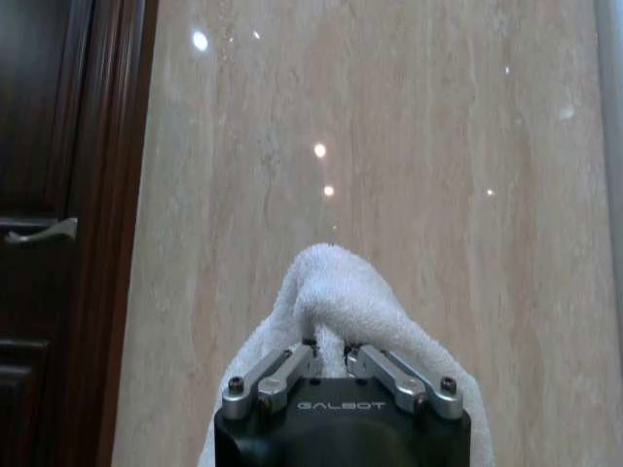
Input: Give me the depth of the point at (596,177).
Output: 13.7 inches
Input: Give me the depth of the point at (227,281).
Output: 14.5 inches
Input: Say the depth of the point at (434,322).
Output: 13.5 inches
Input: Can you tell how far the point at (210,214) is from the camera?
Output: 15.0 inches
Input: How far away does the point at (464,21) sit from the point where this was shot?
Output: 15.0 inches
Input: Could you estimate how far the point at (235,105) is from the camera?
Output: 15.5 inches
Input: Work out how far the point at (204,256) is from the camera's viewpoint.
Output: 14.8 inches
Input: Distance, the point at (434,322) to the point at (464,21)?
Output: 10.7 inches
